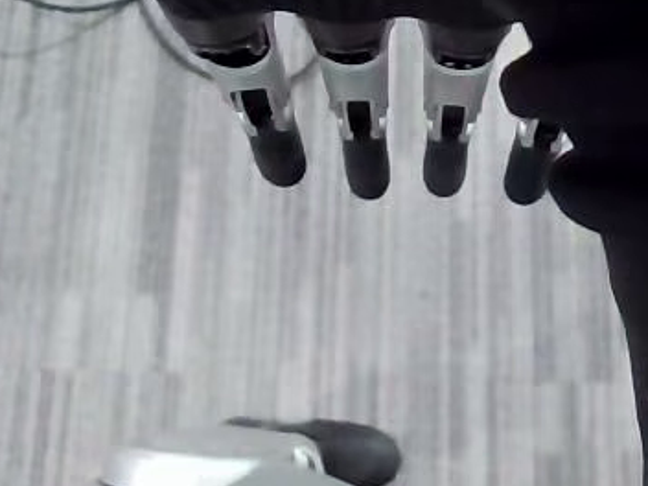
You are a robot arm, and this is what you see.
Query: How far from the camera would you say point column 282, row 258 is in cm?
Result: 65.6 centimeters
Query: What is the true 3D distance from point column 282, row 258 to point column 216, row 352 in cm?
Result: 12.8 centimeters
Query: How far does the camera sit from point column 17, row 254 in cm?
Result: 63.9 centimeters
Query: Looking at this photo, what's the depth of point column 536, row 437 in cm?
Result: 62.1 centimeters
